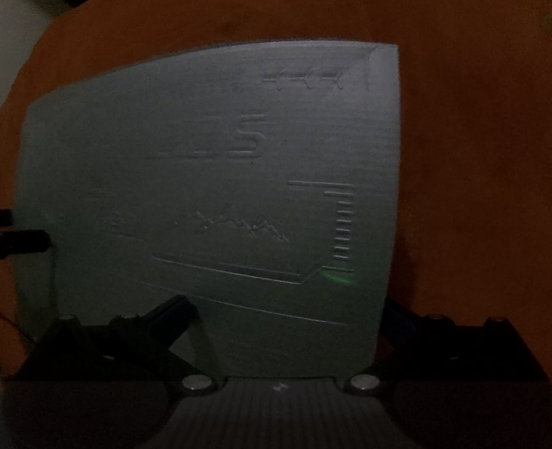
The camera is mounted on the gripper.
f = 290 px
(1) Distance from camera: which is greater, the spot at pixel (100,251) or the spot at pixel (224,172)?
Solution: I'd go with the spot at pixel (100,251).
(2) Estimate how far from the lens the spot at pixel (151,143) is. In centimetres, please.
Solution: Somewhere near 11.6 cm.
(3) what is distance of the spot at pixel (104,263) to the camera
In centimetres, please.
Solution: About 14.3 cm.
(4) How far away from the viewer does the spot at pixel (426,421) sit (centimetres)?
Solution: It's 4.1 cm away.
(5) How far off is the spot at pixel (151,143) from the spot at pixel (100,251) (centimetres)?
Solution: They're about 7.4 cm apart.
